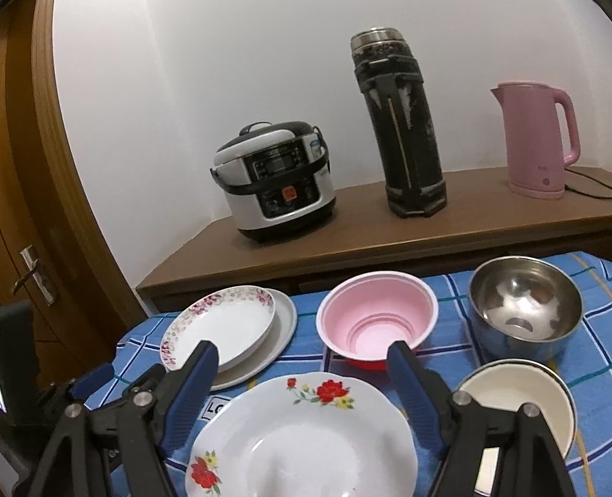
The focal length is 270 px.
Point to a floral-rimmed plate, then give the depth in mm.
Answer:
(226,325), 366 mm

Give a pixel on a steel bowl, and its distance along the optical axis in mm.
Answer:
(523, 307), 204 mm

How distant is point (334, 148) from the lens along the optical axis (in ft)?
2.316

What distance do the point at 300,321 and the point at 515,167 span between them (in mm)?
513

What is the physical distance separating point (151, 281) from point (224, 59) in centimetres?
66.0

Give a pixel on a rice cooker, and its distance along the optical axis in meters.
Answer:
(275, 182), 0.435 meters

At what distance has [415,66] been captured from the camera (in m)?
0.336

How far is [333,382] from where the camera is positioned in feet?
0.677

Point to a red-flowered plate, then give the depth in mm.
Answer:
(305,456), 167 mm

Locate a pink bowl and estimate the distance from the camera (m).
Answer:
(376, 320), 0.290 m

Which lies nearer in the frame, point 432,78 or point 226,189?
point 226,189

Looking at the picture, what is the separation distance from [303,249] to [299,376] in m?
0.236

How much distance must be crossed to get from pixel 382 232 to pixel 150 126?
67.9 centimetres

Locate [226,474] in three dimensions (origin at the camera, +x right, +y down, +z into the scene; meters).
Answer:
(-0.065, 0.182, 0.152)

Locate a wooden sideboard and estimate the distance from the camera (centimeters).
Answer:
(394, 246), 36.5 centimeters

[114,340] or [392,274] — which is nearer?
[392,274]

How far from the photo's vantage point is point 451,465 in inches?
1.69

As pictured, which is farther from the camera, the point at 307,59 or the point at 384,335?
the point at 307,59

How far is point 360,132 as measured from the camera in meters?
0.672

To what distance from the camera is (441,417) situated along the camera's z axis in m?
0.061

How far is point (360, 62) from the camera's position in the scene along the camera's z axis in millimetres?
355

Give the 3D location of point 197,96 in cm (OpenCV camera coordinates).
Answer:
(-33.0, -48.6, 69.0)

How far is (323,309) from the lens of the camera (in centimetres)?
26.2
